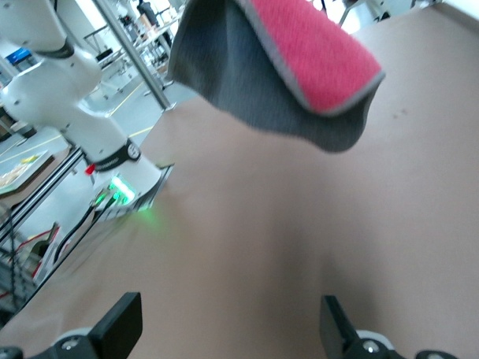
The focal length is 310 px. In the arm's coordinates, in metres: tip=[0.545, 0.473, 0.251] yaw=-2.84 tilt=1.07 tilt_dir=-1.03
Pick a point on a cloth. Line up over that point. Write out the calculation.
Cloth: at (270, 62)
Where the gripper would land: below the image
Gap right in the image: about 0.060 m
Gap up in the image: about 0.106 m
Image right, in the arm's axes = (cos(yaw), sin(yaw)) = (cos(-2.84), sin(-2.84)) = (-0.955, -0.297)
Image up, in the arm's axes = (-sin(yaw), cos(yaw)) = (0.297, -0.955)
Move = gap right * image right + gap up * image up = 0.060 * (-0.955, -0.297) + 0.106 * (0.297, -0.955) = (-0.026, -0.119) m
New position = tip + move = (0.545, 0.473) + (-0.026, -0.119) = (0.519, 0.354) m
Distance to move = sqrt((-0.026)^2 + (-0.119)^2) = 0.122 m
Already lined up (within 0.02 m)? 0.122 >= 0.02, so no
